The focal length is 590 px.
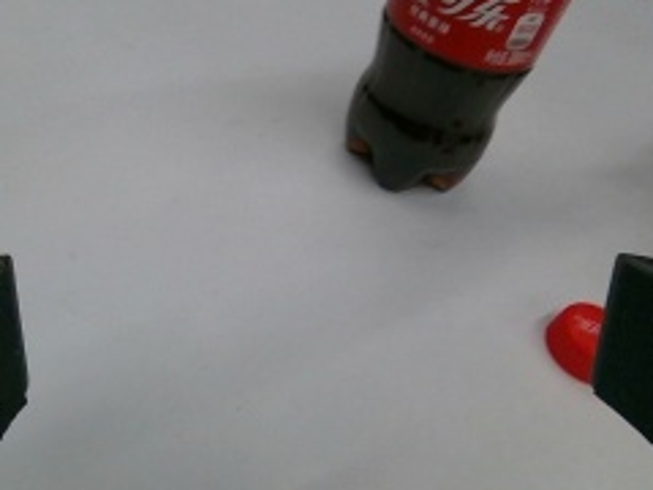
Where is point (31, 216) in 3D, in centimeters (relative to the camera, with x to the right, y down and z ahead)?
(-10.2, -1.0, 19.6)

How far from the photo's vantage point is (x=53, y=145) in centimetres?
22.1

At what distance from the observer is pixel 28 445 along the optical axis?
14.8 cm

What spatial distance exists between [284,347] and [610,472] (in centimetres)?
11.3

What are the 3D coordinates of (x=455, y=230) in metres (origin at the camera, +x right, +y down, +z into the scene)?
(0.053, -0.006, 0.252)

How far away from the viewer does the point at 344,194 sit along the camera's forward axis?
248 mm

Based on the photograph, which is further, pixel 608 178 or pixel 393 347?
pixel 608 178

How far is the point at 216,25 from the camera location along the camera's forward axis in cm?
30.7

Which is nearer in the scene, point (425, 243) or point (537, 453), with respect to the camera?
point (537, 453)

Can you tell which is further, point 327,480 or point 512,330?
point 512,330

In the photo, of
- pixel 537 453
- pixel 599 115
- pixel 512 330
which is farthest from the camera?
pixel 599 115

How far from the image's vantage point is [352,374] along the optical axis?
7.56 inches

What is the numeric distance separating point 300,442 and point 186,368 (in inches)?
1.61

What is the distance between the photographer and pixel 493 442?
191mm

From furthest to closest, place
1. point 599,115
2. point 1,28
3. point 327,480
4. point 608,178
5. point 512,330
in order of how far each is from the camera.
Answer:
point 599,115 > point 608,178 > point 1,28 > point 512,330 > point 327,480

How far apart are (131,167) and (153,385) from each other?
94 mm

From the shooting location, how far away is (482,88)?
0.775 feet

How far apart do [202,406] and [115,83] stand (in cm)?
15.7

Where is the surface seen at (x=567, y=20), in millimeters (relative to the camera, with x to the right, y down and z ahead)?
(163, -153, 426)

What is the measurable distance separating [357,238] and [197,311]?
0.241 feet

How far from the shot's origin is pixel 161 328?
183 mm

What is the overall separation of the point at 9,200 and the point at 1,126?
0.040 meters

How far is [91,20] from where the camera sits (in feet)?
0.924
